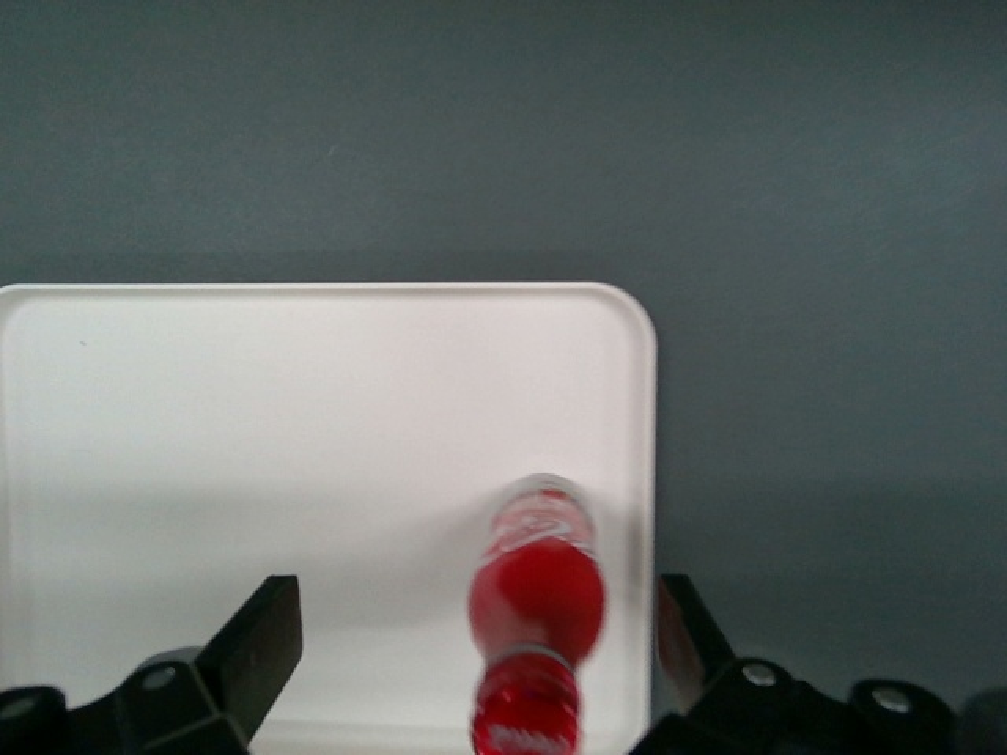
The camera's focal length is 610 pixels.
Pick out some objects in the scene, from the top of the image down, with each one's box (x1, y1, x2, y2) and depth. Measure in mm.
- white plastic tray: [0, 283, 656, 755]; 345 mm
- red soda bottle: [469, 475, 604, 755]; 199 mm

